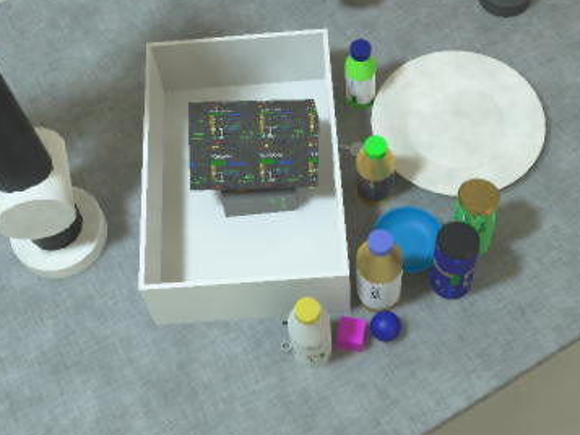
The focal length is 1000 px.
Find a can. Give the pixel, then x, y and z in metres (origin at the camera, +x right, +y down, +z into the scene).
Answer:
(454, 260), at (0.199, 0.051, 1.232)

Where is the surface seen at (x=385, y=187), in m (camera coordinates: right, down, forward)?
(0.130, -0.041, 1.371)

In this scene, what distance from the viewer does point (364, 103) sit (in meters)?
1.472

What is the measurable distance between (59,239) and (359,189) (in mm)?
415

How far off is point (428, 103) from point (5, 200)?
628 mm

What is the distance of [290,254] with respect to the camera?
1386 millimetres

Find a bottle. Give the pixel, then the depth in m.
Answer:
[359, 75], 1.409 m

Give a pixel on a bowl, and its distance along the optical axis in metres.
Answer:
(411, 236), 1.386 metres

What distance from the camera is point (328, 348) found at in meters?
1.286

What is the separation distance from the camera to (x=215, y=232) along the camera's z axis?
140.8 centimetres

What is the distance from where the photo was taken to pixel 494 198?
1.259m

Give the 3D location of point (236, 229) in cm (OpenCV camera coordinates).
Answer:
(-7.5, 1.7, 140.8)

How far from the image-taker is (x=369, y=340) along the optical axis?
132.8 centimetres

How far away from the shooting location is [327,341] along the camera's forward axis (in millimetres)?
1259

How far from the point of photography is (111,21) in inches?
62.69
